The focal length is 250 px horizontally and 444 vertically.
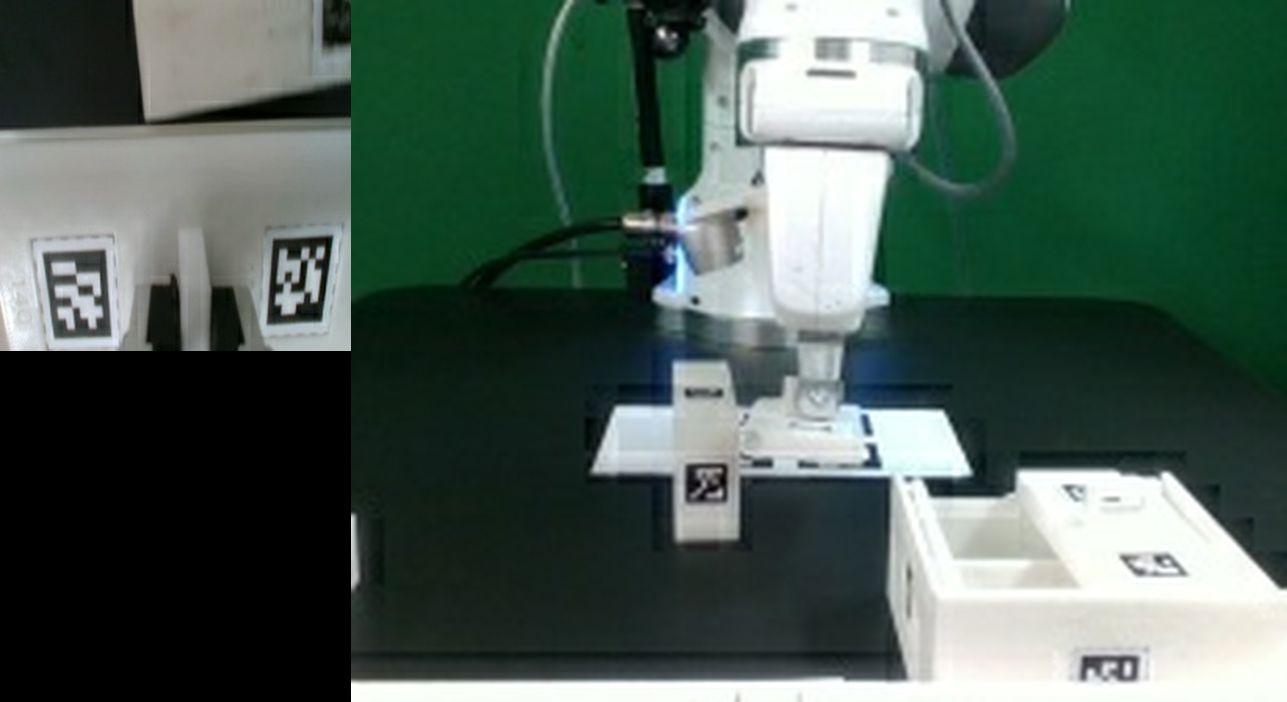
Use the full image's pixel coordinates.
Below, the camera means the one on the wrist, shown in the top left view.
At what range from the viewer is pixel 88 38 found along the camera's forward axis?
13.6 centimetres

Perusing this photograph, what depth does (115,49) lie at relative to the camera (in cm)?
13.5

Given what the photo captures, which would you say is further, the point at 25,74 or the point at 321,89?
the point at 25,74

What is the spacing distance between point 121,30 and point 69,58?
0.032 meters

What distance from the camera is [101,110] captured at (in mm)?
142

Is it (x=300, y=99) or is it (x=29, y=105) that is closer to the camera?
(x=300, y=99)

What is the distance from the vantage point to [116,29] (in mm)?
133

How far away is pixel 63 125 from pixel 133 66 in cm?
4.8

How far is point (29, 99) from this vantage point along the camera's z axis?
14.7cm

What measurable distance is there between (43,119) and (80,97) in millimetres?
26

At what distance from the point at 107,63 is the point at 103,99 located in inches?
0.45

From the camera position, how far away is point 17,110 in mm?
149

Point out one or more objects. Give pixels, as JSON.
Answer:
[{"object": "flat white plastic panel", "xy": [173, 181]}]

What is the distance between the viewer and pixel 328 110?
12.5 centimetres

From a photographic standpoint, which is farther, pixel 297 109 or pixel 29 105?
pixel 29 105

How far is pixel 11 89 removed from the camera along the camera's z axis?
0.148 metres

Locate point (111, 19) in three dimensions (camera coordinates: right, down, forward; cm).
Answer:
(-3.5, -4.6, 13.3)

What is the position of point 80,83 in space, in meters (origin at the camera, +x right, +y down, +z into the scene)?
(-0.055, -0.028, 0.141)
